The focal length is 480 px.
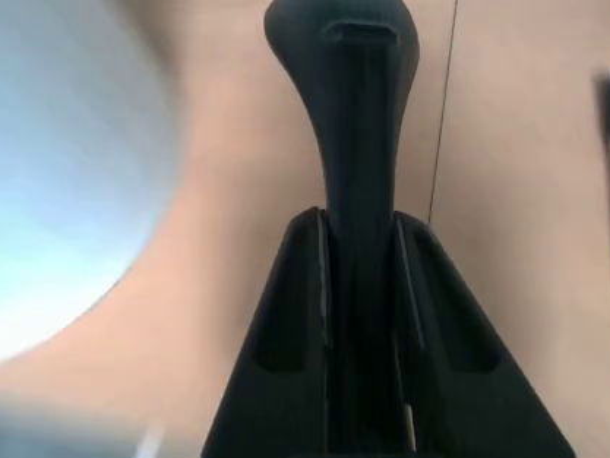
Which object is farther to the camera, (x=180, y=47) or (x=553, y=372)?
(x=180, y=47)

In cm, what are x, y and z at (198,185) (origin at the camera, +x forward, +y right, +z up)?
(22.9, -5.0, 2.1)

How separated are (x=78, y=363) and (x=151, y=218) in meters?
0.071

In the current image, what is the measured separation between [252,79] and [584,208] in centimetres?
16.4

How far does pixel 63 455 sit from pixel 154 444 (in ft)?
0.134

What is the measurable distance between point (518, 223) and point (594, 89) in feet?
0.256

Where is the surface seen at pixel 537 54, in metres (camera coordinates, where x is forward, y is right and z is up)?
(0.233, 0.115, 0.086)

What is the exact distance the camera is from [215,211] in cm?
22.5

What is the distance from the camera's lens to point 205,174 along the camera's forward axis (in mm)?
230

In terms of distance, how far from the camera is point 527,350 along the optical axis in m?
0.184

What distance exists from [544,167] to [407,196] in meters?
0.064

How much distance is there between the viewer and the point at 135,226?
0.221 meters

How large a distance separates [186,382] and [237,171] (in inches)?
3.84

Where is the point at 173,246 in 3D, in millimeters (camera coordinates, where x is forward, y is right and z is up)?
(222, -60, -8)

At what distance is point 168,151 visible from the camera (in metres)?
0.227

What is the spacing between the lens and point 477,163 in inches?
8.64

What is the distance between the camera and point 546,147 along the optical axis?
21.6cm

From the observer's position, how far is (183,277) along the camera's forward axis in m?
0.217

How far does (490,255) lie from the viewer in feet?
0.658
